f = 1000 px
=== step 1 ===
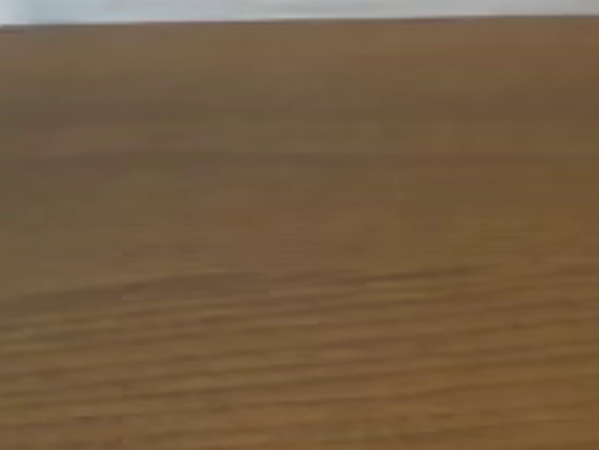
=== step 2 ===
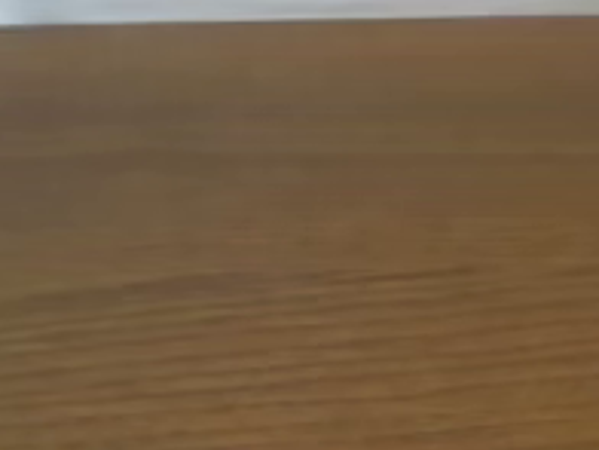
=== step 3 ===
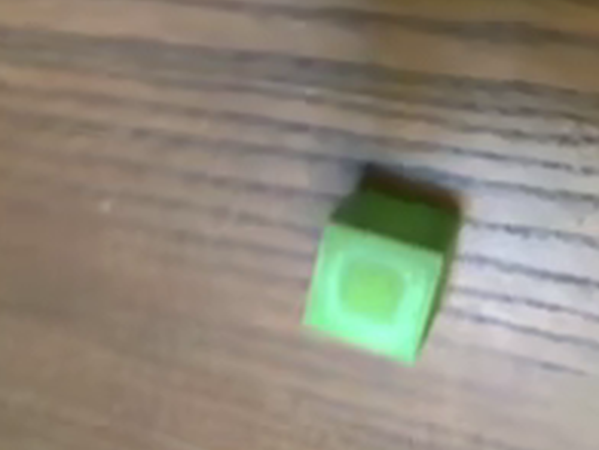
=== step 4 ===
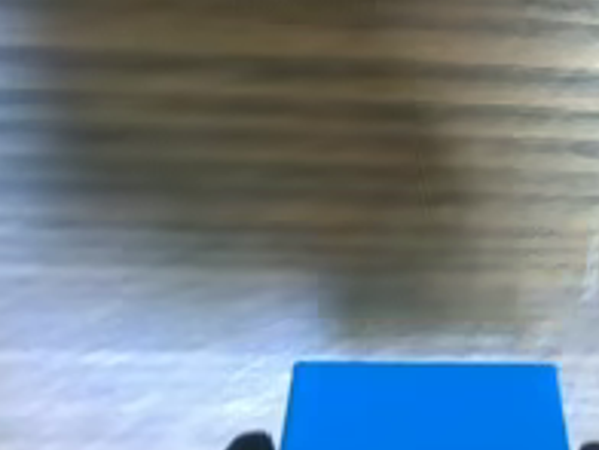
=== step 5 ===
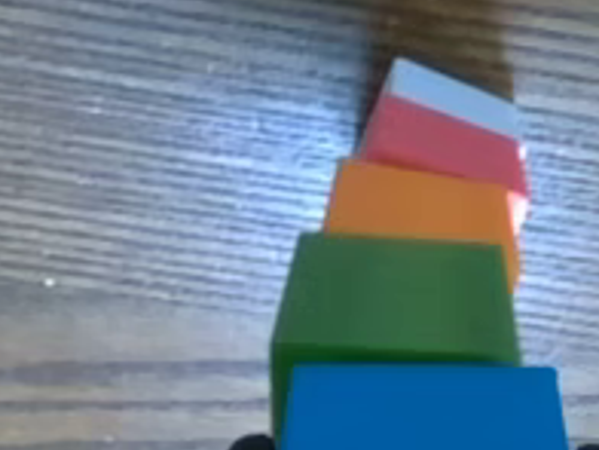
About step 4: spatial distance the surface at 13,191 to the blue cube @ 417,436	2.2 inches
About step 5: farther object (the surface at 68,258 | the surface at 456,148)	the surface at 68,258
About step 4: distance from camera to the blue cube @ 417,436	3.5 inches
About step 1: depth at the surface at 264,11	24.7 inches
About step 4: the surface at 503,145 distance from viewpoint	4.4 inches
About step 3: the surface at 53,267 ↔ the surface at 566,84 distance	5.3 inches
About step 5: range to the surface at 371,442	3.5 inches
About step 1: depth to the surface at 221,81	22.3 inches
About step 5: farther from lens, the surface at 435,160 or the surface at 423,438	the surface at 435,160
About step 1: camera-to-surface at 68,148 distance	20.2 inches
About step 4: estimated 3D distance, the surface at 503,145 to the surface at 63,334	2.3 inches
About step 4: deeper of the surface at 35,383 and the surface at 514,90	the surface at 35,383
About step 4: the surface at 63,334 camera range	5.1 inches
